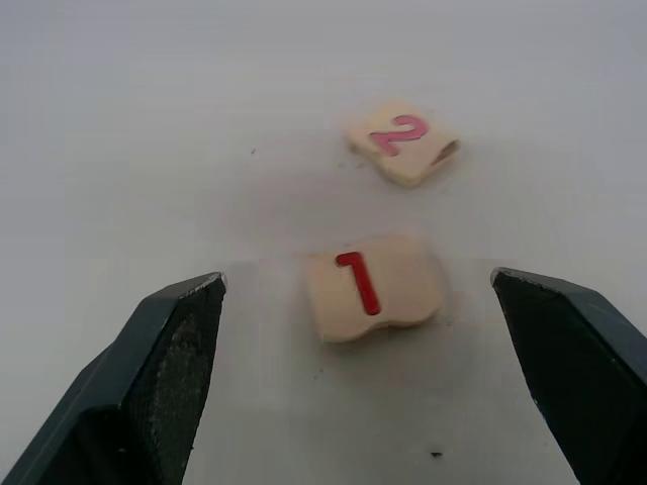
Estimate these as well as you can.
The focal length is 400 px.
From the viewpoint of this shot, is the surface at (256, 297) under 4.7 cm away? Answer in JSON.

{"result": false}

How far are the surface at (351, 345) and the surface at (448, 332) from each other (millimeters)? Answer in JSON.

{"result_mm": 26}

